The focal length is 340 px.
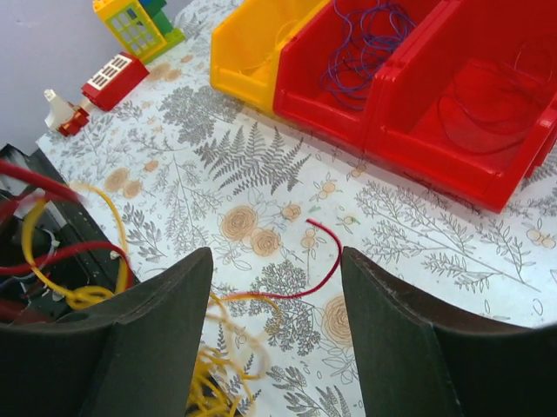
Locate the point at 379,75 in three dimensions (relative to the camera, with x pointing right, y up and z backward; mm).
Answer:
(81, 112, -276)

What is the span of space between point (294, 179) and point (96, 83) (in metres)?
0.411

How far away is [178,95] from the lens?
51.1cm

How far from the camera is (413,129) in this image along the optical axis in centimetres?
33.2

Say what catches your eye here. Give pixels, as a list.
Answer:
- loose red strand (338, 257)

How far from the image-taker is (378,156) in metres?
0.299

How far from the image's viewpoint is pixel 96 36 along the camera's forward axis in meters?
0.609

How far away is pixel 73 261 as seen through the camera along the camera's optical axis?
0.402 meters

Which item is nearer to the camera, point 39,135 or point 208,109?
point 208,109

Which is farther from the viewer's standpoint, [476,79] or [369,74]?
[369,74]

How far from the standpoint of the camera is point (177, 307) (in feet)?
0.320

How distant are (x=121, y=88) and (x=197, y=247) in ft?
1.181

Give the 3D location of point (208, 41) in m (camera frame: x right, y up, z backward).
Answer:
(-0.117, 0.284, -0.562)

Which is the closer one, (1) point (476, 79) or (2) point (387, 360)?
(2) point (387, 360)

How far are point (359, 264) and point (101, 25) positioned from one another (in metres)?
0.695

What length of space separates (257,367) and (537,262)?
0.733ft

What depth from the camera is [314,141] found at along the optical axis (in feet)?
1.220

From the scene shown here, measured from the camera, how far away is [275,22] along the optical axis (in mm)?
453
